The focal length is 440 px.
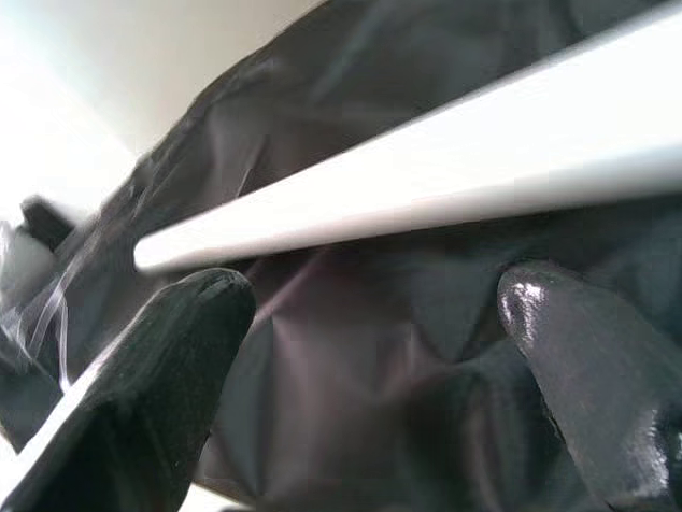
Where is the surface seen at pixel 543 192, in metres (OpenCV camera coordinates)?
(0.047, -0.015, 0.100)

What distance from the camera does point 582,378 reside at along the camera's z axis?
74 mm

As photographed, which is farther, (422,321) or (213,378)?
(422,321)

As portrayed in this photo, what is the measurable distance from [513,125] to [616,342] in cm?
5.1

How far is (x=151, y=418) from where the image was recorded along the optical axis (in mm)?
61

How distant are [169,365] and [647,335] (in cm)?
7.4

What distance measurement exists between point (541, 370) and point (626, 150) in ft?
0.15

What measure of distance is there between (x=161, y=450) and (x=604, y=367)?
7.0 centimetres

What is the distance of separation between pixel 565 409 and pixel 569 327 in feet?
0.05

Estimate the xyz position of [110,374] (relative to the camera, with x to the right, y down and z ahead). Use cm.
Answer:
(-3.3, 1.7, 6.3)

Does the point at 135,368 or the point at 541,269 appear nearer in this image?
the point at 135,368

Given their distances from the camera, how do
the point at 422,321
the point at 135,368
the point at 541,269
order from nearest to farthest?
the point at 135,368 → the point at 541,269 → the point at 422,321

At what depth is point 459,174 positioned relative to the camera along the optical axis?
0.10 metres

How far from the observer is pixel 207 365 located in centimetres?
7.8

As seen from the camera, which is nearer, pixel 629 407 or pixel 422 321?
pixel 629 407

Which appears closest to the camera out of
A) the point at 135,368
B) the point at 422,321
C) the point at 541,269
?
the point at 135,368

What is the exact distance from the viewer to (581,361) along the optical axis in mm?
74

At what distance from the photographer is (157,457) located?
6.4 centimetres

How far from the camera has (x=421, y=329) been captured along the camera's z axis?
0.426 ft

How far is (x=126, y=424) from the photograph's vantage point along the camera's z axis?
0.192 ft

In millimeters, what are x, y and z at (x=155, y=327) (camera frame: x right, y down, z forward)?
(-30, 12, 71)

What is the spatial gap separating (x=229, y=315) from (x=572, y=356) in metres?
0.07

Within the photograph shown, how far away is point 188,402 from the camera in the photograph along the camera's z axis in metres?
0.07
